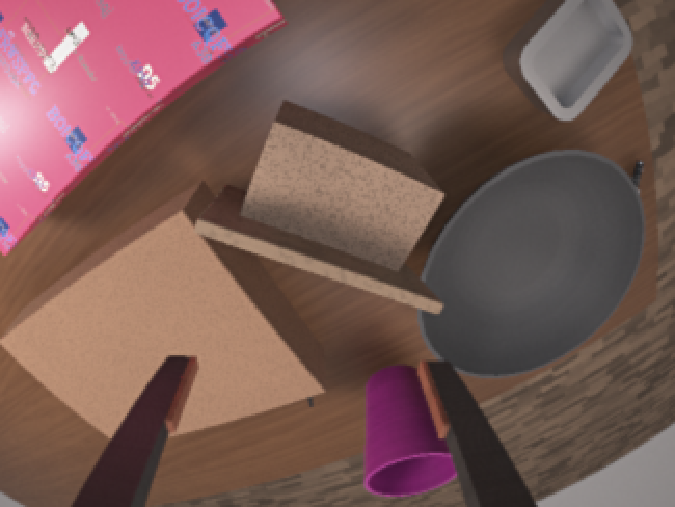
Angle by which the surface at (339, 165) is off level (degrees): 0°
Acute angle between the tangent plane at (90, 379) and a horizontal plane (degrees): 0°
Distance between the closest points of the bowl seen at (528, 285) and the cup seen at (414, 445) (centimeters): 4 cm
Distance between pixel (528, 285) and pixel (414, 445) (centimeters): 15 cm
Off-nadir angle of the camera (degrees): 31°
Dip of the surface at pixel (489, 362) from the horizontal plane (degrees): 62°
